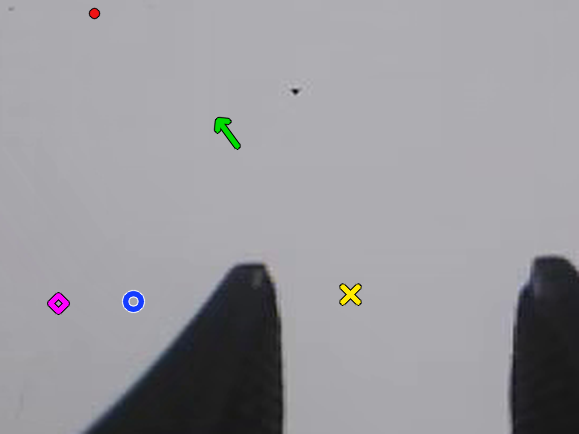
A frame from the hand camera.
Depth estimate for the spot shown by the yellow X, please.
Depth: 36.8cm.
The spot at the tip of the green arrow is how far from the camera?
Estimated at 40.6cm.
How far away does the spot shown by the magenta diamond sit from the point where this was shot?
It's 37.5cm away.
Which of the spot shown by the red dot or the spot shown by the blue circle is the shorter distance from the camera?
That's the spot shown by the blue circle.
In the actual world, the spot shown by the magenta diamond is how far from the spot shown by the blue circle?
Straight line: 2.5cm.
